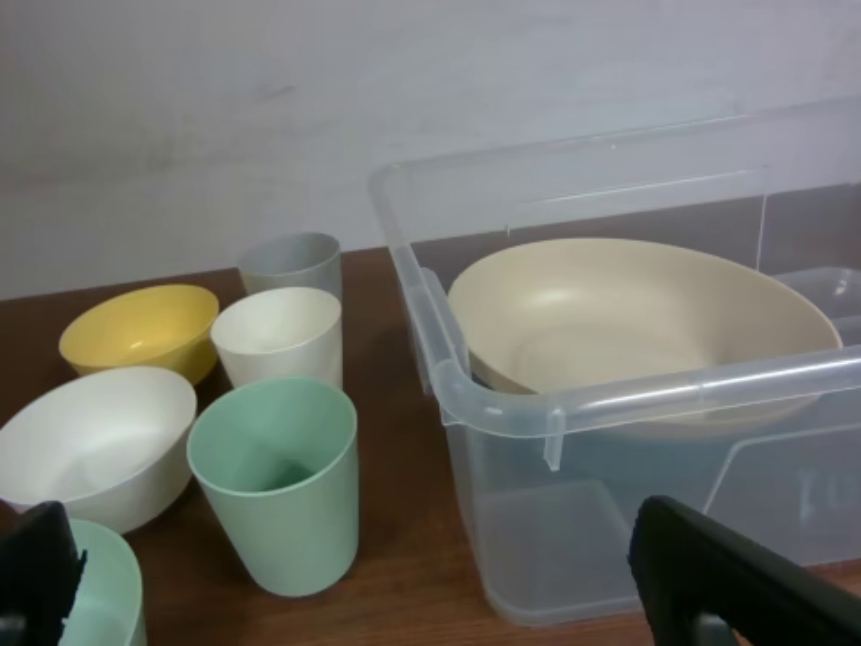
[request] From the tips of the fingers, how far forward along the approach axis is the green cup located at (273, 445)? Reply in plain English.
[reply] Looking down the gripper's axis, the fingertips are behind the green cup located at (273, 445) by 7in.
[request] The green cup located at (273, 445) — left of the gripper or not?
[reply] yes
